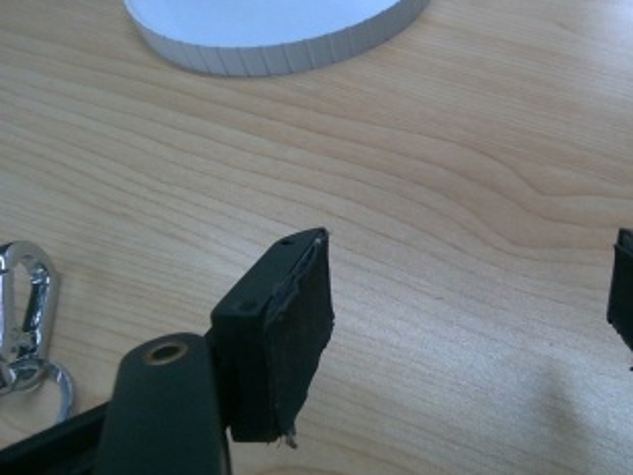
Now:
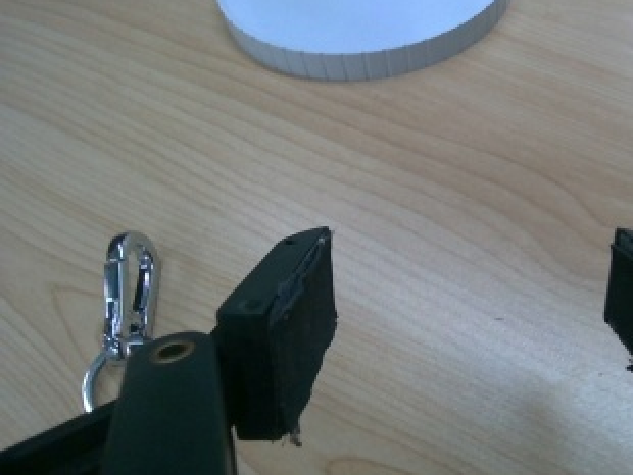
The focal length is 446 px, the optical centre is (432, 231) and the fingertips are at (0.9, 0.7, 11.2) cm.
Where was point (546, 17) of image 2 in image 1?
[471, 3]
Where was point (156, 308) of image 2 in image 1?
[53, 327]
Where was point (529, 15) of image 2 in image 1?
[454, 2]
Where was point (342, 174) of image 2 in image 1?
[265, 167]
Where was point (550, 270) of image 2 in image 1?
[490, 243]
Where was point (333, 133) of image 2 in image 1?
[256, 128]
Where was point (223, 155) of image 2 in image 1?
[134, 159]
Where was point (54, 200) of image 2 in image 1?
out of view
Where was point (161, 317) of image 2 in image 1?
[59, 336]
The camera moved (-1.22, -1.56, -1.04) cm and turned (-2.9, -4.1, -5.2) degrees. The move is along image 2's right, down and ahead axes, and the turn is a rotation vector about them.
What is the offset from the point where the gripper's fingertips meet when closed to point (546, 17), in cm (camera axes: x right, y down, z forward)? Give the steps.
Same point in image 1: (471, 3)
Lens distortion: small
Without the rotation = (471, 3) rotated by (2.9, 4.1, 5.2) degrees = (527, -23)
Disparity in y = -23 - 17 = -40 px
Pixels from centre = -23 - 231 = -254 px
Depth = (focal length * move down - pixels from centre * move ahead) / disparity = (446 * (-1.56) - (-254) * (-1.04)) / (-40) = (-695.76 - 264.16) / (-40) = -959.92 / (-40) = 24.0 cm
Right of the camera ~ 6.2 cm
Down from the camera ~ -11.7 cm
Offset = (right, down, depth) - fingertips = (6.2, -11.7, 24.0) - (0.9, 0.7, 11.2) = (5.3, -12.4, 12.8) cm
Between the fingers? no
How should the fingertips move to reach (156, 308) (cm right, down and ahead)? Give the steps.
Same point in image 1: (53, 327)
Lens distortion: small
Without the rotation = (53, 327) rotated by (2.9, 4.1, 5.2) degrees = (102, 268)
Disparity in x = 102 - 156 = -54 px
Pixels from centre = 102 - 432 = -330 px
Depth = (focal length * move right - pixels from centre * move ahead) / disparity = (446 * (-1.22) - (-330) * (-1.04)) / (-54) = (-544.12 - 343.2) / (-54) = -887.32 / (-54) = 16.4 cm
Right of the camera ~ -10.3 cm
Down from the camera ~ 2.9 cm
Offset = (right, down, depth) - fingertips = (-10.3, 2.9, 16.4) - (0.9, 0.7, 11.2) = (-11.2, 2.2, 5.2) cm
Between the fingers? no
